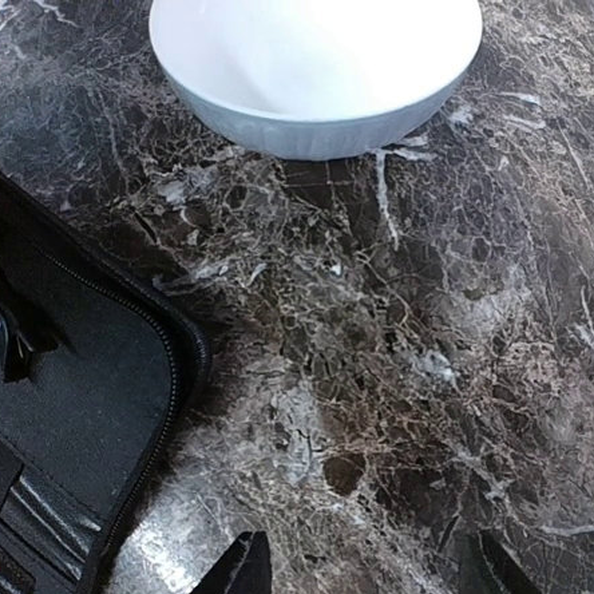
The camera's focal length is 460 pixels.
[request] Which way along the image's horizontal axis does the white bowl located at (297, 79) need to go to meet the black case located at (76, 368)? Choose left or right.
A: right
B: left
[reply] B: left
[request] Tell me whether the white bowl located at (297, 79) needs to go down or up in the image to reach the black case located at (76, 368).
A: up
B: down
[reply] B: down
